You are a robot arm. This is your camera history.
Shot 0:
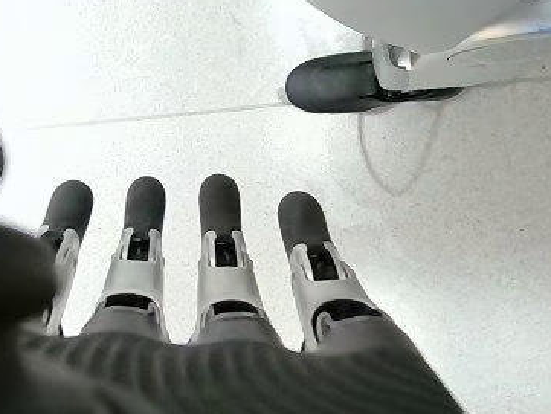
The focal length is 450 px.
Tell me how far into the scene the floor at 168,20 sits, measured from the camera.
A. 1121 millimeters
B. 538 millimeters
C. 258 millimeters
B.
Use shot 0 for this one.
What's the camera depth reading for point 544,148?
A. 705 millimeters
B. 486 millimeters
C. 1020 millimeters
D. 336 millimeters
B.
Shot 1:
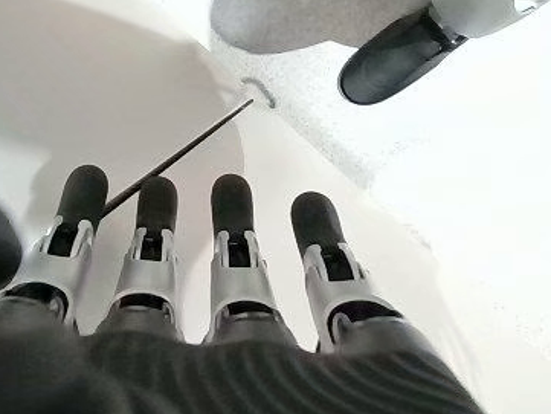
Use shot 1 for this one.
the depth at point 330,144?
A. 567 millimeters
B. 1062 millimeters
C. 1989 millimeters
A.
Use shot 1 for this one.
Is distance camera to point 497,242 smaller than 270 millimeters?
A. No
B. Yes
A.
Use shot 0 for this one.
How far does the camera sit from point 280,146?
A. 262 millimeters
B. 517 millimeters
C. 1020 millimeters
B.
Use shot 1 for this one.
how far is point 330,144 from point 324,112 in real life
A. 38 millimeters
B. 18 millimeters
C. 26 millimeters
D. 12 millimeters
A.
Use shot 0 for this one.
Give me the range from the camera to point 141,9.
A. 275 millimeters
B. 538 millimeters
B.
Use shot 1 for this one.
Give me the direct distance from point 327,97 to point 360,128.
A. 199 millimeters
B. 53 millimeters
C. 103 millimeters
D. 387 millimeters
B.
